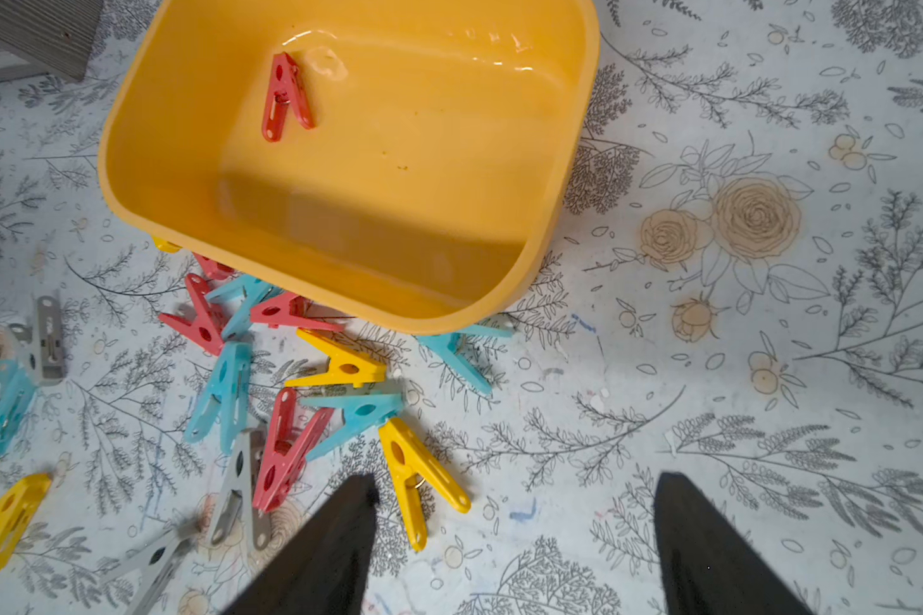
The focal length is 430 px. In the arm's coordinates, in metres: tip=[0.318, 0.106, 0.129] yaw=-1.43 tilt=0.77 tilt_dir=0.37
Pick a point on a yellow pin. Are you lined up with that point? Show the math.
Yellow pin: pixel (29, 493)
Going straight down, the gripper lands at: (568, 439)
Gap right in the image ~ -0.326 m
Gap up in the image ~ -0.039 m
Image right, in the arm's axes = (cos(yaw), sin(yaw)) = (cos(-1.43), sin(-1.43)) = (0.140, -0.990)
Image up, in the arm's axes = (-sin(yaw), cos(yaw)) = (0.990, 0.140)
Move = gap right * image right + gap up * image up = -0.326 * (0.140, -0.990) + (-0.039) * (0.990, 0.140) = (-0.084, 0.317) m
Target = tip + move = (0.318, 0.106) + (-0.084, 0.317) = (0.234, 0.423) m
Length of the move = sqrt((-0.084)**2 + 0.317**2) = 0.328 m
Lined up (within 0.02 m)? 0.328 >= 0.02, so no
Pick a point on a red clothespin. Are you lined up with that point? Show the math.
Red clothespin: pixel (287, 92)
Going straight down, the gripper lands at: (568, 439)
Gap right in the image ~ -0.171 m
Gap up in the image ~ 0.189 m
Image right, in the arm's axes = (cos(yaw), sin(yaw)) = (cos(-1.43), sin(-1.43)) = (0.140, -0.990)
Image up, in the arm's axes = (-sin(yaw), cos(yaw)) = (0.990, 0.140)
Move = gap right * image right + gap up * image up = -0.171 * (0.140, -0.990) + 0.189 * (0.990, 0.140) = (0.163, 0.196) m
Target = tip + move = (0.318, 0.106) + (0.163, 0.196) = (0.481, 0.302) m
Length of the move = sqrt(0.163**2 + 0.196**2) = 0.255 m
Lined up (within 0.02 m)? 0.255 >= 0.02, so no
